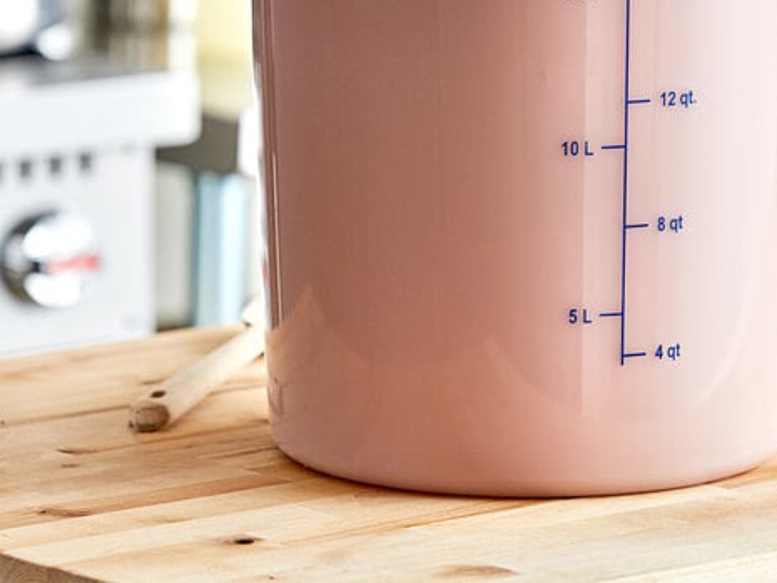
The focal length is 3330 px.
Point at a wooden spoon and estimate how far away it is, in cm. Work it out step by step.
Location: (199, 376)
Edges: (132, 428), (263, 324)
Span in pixels = sqrt((263 - 132)**2 + (428 - 324)**2) = 167 px
Real span ~ 8.5 cm
Depth = focal length * real span / span in pixels = 3330 * 8.5 / 167 = 169.5 cm
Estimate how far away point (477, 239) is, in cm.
154.2
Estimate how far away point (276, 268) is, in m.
1.620
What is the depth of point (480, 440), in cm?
156.6
